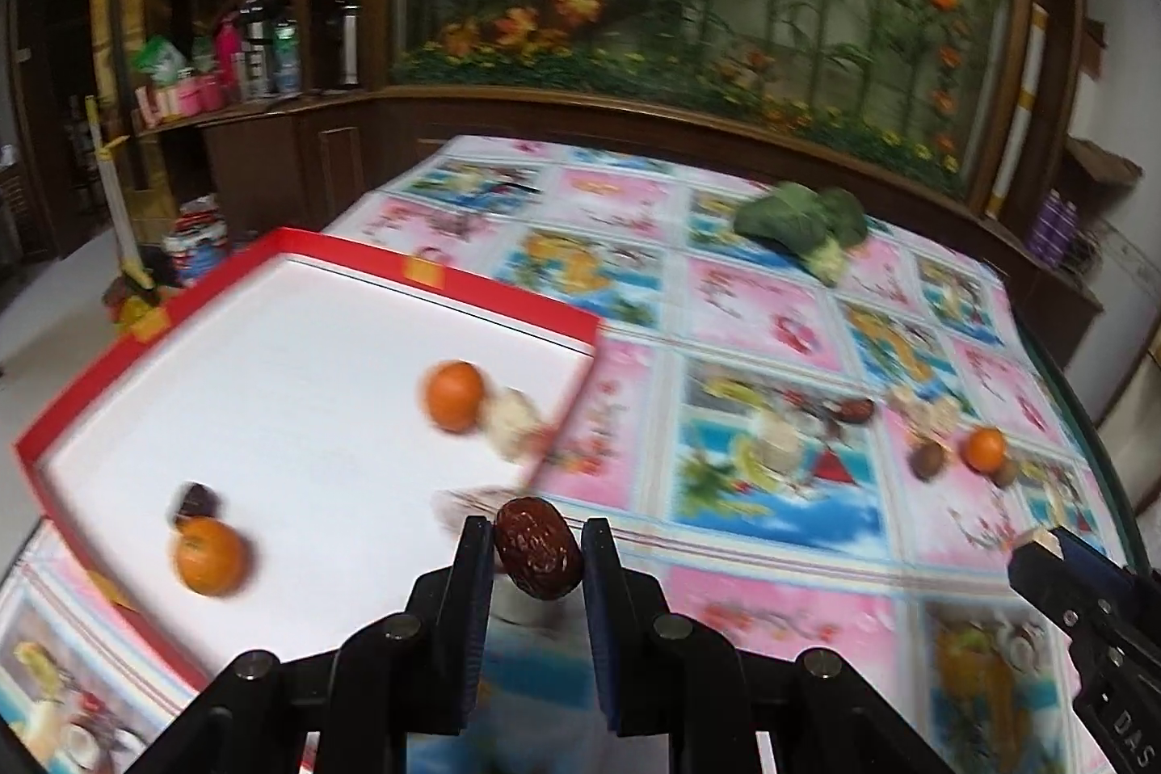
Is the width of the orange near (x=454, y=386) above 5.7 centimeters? No
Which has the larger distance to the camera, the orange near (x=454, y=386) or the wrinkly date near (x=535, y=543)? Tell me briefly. That's the orange.
